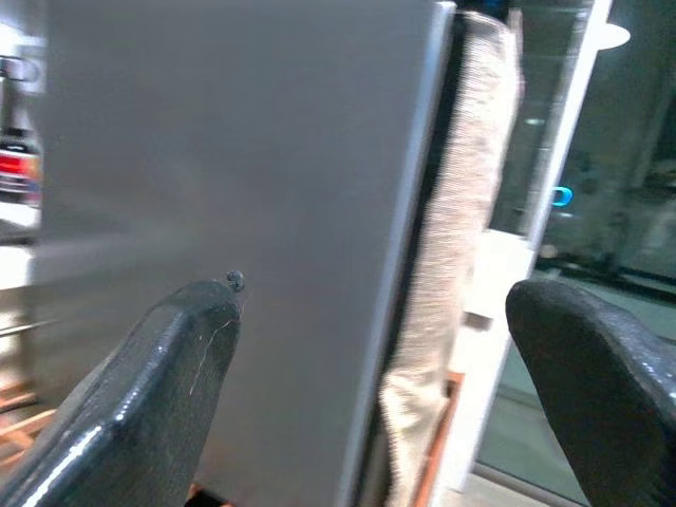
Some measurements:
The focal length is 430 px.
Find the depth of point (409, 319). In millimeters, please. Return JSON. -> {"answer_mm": 319}
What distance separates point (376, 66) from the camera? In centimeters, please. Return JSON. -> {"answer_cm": 29.2}
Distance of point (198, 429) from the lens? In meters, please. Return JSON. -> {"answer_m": 0.074}
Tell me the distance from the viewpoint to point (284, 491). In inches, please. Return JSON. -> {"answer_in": 15.0}
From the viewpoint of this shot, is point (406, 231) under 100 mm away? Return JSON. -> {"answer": false}
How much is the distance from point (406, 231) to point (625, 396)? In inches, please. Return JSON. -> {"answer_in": 9.6}
